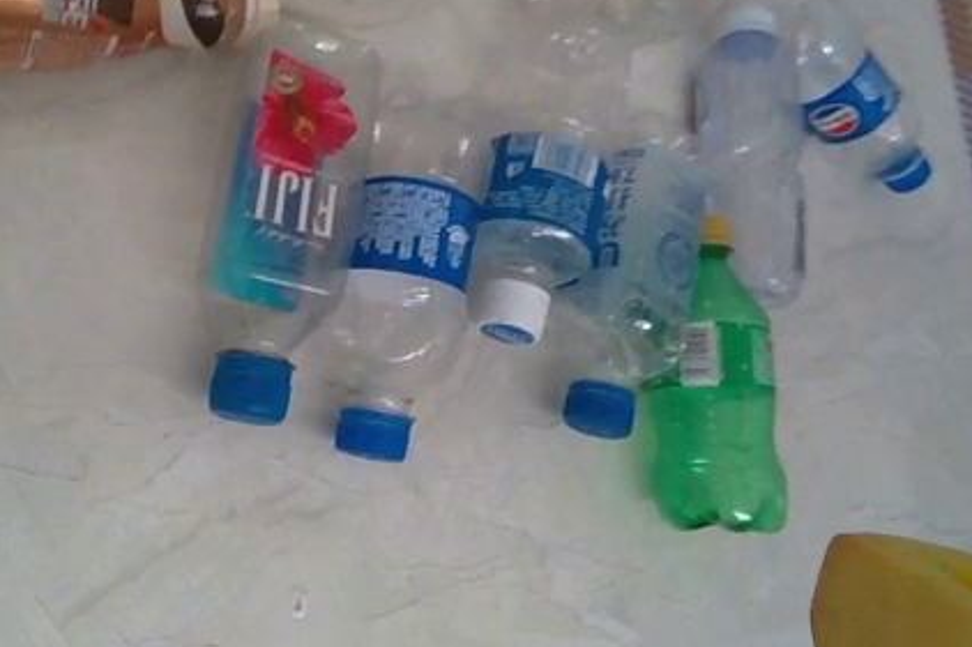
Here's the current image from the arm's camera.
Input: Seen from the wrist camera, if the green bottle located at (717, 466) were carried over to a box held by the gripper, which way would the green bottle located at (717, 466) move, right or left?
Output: Left
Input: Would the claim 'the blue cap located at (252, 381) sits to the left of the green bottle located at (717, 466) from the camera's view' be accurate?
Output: Yes
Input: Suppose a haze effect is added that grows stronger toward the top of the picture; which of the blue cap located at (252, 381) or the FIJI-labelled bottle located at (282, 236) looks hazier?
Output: The FIJI-labelled bottle
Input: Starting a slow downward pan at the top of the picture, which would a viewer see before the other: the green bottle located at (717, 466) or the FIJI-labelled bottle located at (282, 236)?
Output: The FIJI-labelled bottle
